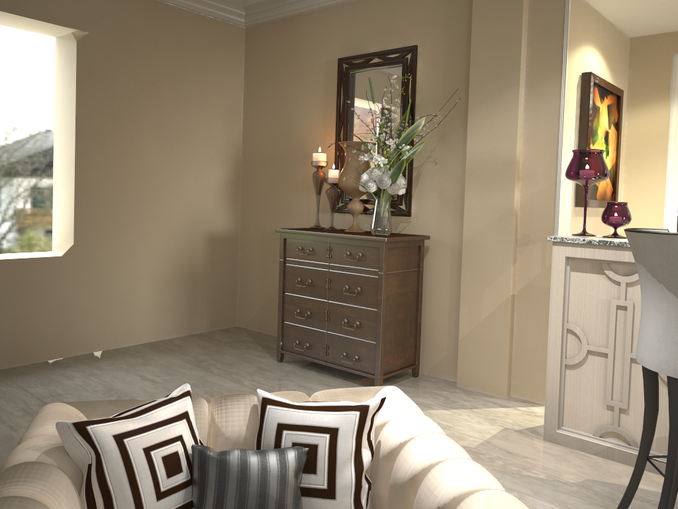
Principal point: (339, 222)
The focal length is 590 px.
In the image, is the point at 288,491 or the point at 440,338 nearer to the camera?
the point at 288,491

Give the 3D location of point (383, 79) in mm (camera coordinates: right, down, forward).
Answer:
(269, -873, 3580)

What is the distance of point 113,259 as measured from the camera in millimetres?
3702

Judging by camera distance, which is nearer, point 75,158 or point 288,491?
point 288,491

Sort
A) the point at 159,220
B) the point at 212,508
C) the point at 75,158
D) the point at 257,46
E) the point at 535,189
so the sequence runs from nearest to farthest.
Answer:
the point at 212,508 < the point at 535,189 < the point at 75,158 < the point at 159,220 < the point at 257,46

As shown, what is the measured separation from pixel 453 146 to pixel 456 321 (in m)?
0.98

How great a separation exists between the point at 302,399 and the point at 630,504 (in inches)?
54.3

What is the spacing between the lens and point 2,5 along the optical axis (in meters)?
3.15

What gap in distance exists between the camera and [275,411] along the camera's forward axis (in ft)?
3.95

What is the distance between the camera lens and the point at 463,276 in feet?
10.4

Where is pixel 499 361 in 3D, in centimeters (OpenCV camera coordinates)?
(83, 72, 304)

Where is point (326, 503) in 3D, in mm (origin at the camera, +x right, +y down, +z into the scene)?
(-23, 525, 1100)

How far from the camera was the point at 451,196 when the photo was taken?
3.28 m

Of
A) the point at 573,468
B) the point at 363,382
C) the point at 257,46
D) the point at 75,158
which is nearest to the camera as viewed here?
the point at 573,468

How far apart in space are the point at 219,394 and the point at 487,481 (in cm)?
220

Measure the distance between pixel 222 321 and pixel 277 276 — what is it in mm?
592

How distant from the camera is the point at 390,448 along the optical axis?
1171mm

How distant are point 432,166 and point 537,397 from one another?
135cm

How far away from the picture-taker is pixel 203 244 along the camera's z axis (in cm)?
422

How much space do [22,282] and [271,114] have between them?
1.94m

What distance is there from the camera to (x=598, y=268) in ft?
7.81

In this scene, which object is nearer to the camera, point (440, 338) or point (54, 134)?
point (440, 338)

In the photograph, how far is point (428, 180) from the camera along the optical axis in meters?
3.38
